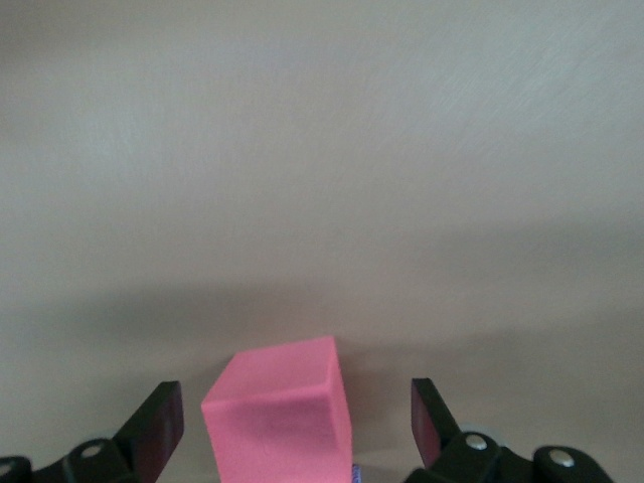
distance from fingertips to the red block at (282, 418) (inches): 0.7
